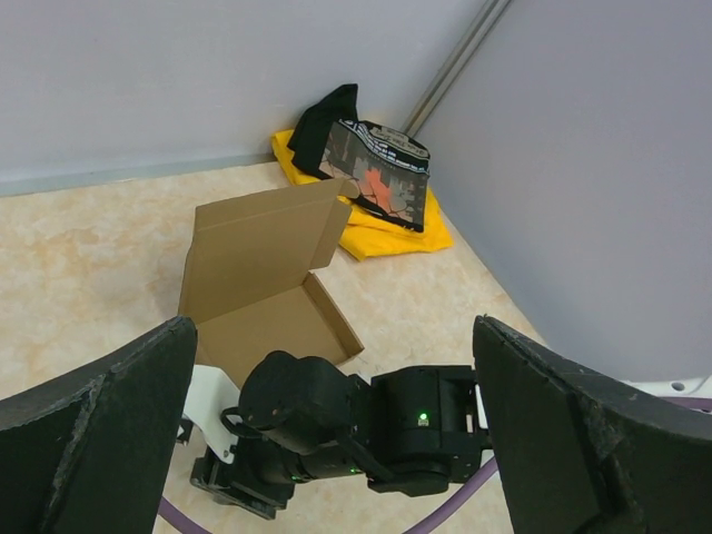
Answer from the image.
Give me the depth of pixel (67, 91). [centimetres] Its depth is about 54.9 centimetres.
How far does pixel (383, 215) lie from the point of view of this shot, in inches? 32.1 inches.
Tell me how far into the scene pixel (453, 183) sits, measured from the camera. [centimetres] I'd estimate 101.5 centimetres.
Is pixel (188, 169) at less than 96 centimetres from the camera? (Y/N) Y
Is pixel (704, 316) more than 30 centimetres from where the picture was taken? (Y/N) Y
